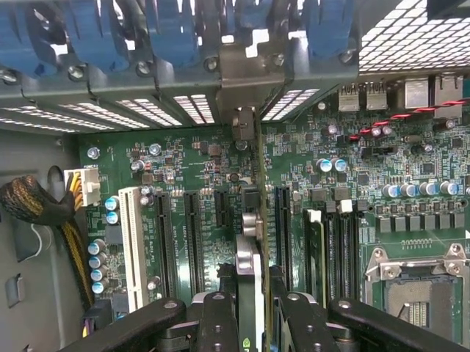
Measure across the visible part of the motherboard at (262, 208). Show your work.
Physical size ≈ 25.3 cm
Endpoints: (102, 195), (465, 225)
Size in the image = √((465 - 102)² + (225 - 195)²) = 364 px
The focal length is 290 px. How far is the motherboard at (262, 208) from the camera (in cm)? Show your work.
Distance from the camera = focal length · physical size / size in the image = 290 · 25.3 / 364 = 20.2 cm
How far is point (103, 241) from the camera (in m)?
0.200
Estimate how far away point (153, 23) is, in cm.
7.3
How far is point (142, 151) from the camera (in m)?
0.197
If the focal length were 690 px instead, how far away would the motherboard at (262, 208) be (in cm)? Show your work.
Distance from the camera = focal length · physical size / size in the image = 690 · 25.3 / 364 = 48.0 cm
